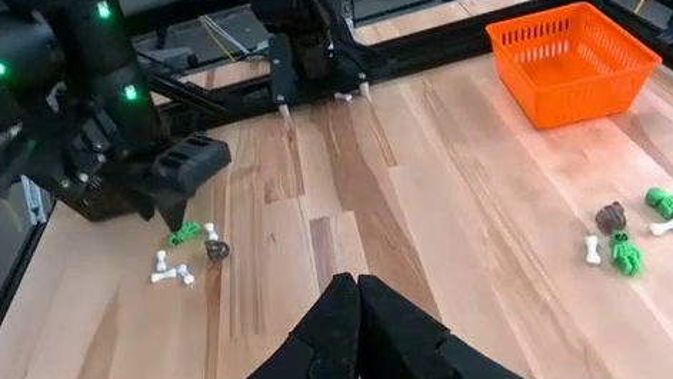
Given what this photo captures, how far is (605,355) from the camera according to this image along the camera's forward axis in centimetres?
29.8

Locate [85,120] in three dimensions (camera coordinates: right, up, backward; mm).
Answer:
(-182, 49, -328)

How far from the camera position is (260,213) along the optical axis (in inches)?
18.57

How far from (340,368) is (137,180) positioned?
1.102 feet

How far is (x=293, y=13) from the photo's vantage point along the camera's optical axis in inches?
20.73

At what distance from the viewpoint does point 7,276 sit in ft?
1.570

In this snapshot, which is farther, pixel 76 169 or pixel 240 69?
pixel 240 69

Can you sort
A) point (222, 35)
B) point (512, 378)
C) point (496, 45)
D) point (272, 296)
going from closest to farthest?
point (512, 378), point (272, 296), point (496, 45), point (222, 35)

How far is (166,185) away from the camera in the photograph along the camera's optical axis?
338 mm

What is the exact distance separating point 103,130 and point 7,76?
73mm

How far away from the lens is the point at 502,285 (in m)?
0.353

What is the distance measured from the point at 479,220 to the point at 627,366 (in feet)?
0.508

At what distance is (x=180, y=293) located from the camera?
0.411 metres

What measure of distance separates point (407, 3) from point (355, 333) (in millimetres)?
3059

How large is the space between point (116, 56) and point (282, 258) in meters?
0.212

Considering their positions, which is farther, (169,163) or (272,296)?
(272,296)

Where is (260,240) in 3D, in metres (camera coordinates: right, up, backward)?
(-0.073, -0.050, -0.441)

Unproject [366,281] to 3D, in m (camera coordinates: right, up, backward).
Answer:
(0.006, -0.020, -0.100)

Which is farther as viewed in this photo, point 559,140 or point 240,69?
point 240,69

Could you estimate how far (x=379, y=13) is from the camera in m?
2.868

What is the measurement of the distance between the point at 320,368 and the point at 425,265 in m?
0.332

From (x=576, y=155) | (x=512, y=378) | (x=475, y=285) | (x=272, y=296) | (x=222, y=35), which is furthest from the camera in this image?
(x=222, y=35)

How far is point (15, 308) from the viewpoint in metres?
0.440
